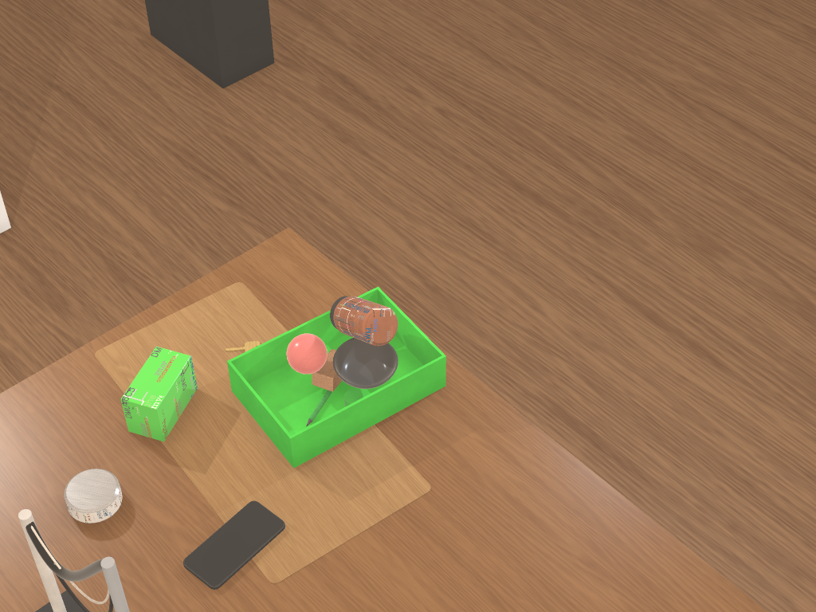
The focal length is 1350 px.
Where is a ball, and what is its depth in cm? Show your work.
Location: (307, 354)
Edges: (287, 354), (327, 354)
Size in the image = 327 - 287 = 40 px
Real size ≈ 6.5 cm
Distance = focal length * real size / size in the image = 1350 * 6.5 / 40 = 219.4 cm
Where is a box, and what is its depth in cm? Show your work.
Location: (159, 394)
Edges: (135, 432), (183, 354)
Size in the image = sqrt((183 - 135)^2 + (432 - 354)^2) = 92 px
Real size ≈ 14.8 cm
Distance = focal length * real size / size in the image = 1350 * 14.8 / 92 = 217.2 cm
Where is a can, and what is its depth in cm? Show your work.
Location: (93, 496)
Edges: (66, 504), (119, 488)
Size in the image = sqrt((119 - 66)^2 + (504 - 488)^2) = 55 px
Real size ≈ 8.3 cm
Distance = focal length * real size / size in the image = 1350 * 8.3 / 55 = 203.7 cm
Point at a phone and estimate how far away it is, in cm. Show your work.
Location: (233, 544)
Edges: (197, 577), (270, 511)
Size in the image = sqrt((270 - 197)^2 + (577 - 511)^2) = 98 px
Real size ≈ 15.3 cm
Distance = focal length * real size / size in the image = 1350 * 15.3 / 98 = 210.8 cm
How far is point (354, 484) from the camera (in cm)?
212.6
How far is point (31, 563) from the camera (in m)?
2.030
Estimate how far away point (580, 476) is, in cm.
213.2
